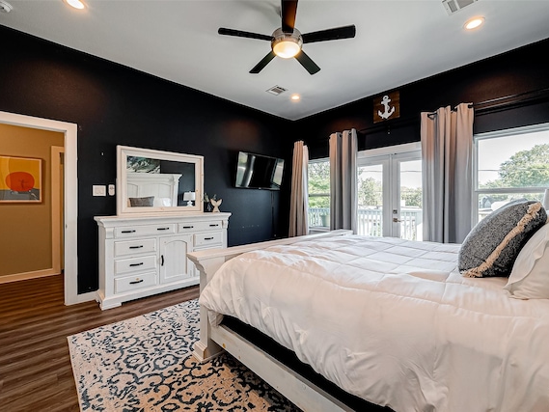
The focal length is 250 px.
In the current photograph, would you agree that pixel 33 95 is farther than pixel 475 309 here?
Yes

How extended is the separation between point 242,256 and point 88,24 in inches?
108

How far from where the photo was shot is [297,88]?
3671 mm

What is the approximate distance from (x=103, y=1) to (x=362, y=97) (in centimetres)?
338

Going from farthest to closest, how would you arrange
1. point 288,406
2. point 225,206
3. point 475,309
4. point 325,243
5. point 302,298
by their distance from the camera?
point 225,206
point 325,243
point 288,406
point 302,298
point 475,309

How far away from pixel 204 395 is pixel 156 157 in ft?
9.57

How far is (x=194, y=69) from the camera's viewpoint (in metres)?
3.24

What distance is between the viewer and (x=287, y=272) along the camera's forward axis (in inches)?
54.0

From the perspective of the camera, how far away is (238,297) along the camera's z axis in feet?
4.98

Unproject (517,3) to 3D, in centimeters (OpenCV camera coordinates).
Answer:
(207, -172, 201)

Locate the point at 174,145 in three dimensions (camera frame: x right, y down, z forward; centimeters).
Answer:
(-146, -89, 370)

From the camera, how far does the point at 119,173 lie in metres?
3.20

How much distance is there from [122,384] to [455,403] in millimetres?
1863

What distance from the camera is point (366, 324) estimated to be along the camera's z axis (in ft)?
3.15

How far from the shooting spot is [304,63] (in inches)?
97.5

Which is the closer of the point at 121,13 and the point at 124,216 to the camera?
the point at 121,13

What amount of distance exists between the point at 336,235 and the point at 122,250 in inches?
97.2

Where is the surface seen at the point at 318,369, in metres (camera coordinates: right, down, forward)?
(0.20, 0.72, 1.08)

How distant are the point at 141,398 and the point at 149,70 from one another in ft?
11.6

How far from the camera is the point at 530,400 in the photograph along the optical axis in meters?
0.66

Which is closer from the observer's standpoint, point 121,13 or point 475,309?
point 475,309

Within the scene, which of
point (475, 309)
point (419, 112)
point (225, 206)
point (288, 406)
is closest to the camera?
point (475, 309)

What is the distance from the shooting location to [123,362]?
1864 mm
